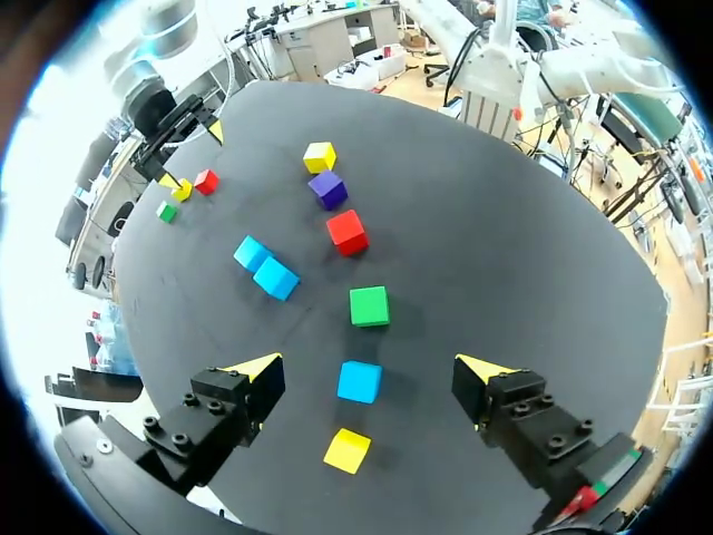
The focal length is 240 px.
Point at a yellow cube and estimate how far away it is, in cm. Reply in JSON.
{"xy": [347, 451], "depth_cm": 15.5}
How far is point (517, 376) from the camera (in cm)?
6.9
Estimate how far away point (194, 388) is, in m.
0.061
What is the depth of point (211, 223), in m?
0.302
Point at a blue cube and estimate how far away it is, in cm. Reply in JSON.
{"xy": [359, 382], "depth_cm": 17.5}
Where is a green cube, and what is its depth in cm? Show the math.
Pixel: (368, 307)
Edges: (367, 288), (371, 327)
Size in pixels = √((371 - 367)² + (327 - 288)²) = 39 px
Actual size ≈ 3.3 cm
Distance from the camera = focal length × actual size / size in pixels = 240 × 3.3 / 39 = 20.3 cm
